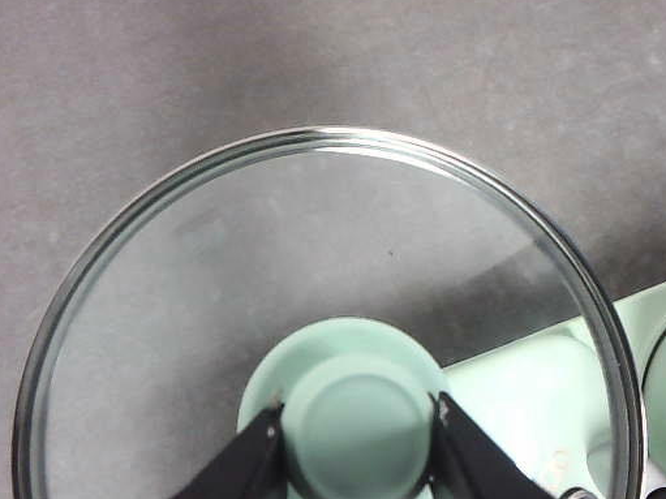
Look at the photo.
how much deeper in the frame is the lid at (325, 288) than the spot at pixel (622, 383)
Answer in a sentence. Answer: The depth gap between the spot at pixel (622, 383) and the farther lid at (325, 288) is 23.9 centimetres.
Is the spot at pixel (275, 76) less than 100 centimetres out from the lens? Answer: Yes.
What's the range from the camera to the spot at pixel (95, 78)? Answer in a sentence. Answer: From the viewpoint of this photo, the spot at pixel (95, 78) is 43.2 centimetres away.
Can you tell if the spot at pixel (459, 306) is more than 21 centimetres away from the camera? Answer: Yes.
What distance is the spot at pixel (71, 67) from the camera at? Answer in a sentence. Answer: From the lens, the spot at pixel (71, 67) is about 43.3 centimetres away.
